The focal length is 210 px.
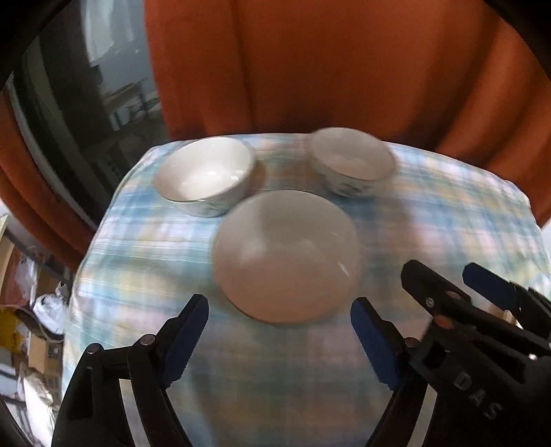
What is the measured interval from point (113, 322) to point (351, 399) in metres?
0.28

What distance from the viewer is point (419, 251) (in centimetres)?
23.7

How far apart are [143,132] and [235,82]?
1.46m

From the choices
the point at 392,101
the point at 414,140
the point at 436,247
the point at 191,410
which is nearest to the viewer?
the point at 191,410

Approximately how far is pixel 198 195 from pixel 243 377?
0.23 m

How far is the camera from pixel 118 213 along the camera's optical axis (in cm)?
27.9

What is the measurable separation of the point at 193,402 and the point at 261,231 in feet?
0.63

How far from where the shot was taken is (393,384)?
0.05 m

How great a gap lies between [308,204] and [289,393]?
17.9 centimetres

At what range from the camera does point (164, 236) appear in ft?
0.83

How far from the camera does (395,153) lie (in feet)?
1.16

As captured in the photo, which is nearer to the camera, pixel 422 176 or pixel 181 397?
pixel 181 397

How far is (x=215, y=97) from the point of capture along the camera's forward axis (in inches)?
12.06

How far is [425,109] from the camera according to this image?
0.28 meters

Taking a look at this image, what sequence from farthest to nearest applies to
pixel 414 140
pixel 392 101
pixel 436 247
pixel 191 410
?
1. pixel 414 140
2. pixel 392 101
3. pixel 436 247
4. pixel 191 410

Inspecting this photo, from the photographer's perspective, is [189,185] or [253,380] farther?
[189,185]

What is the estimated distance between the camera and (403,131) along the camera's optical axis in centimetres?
34.5

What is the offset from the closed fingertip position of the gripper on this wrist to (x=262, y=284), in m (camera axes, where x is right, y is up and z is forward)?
(-0.015, -0.010, 0.082)

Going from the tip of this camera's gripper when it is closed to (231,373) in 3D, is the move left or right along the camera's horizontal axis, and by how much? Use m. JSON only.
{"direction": "left", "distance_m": 0.042}

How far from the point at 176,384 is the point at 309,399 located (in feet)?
0.42

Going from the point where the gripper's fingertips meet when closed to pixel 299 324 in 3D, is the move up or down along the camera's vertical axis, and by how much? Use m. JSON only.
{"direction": "down", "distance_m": 0.047}

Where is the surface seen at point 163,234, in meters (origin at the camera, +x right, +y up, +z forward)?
(-0.152, 0.008, 0.255)

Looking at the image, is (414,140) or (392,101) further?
(414,140)

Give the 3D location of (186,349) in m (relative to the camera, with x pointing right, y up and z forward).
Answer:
(-0.039, -0.047, 0.077)

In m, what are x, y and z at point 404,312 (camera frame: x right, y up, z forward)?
(0.141, -0.080, 0.195)

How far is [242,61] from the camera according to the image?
0.25 meters

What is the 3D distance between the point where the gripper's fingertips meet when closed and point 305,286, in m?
0.09
